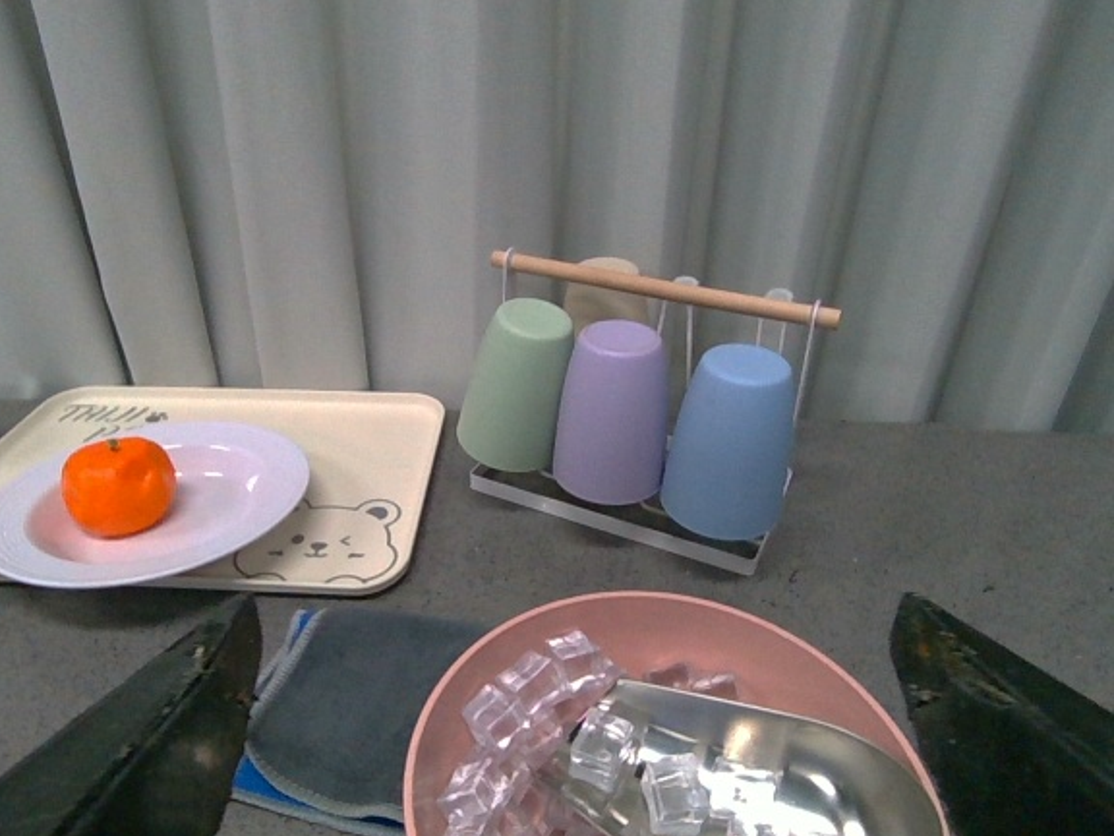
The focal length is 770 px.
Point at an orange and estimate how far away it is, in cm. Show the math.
Location: (118, 482)
Opposite edges: (109, 440), (128, 535)
Size in pixels = sqrt((128 - 109)^2 + (535 - 440)^2) = 97 px
Real size ≈ 6.9 cm
Distance from the camera = focal length * real size / size in pixels = 770 * 6.9 / 97 = 54.8 cm
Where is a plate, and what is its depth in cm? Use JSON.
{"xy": [244, 477], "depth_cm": 62.2}
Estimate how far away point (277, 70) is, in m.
0.578
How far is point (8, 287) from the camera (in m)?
0.697
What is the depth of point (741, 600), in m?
0.517
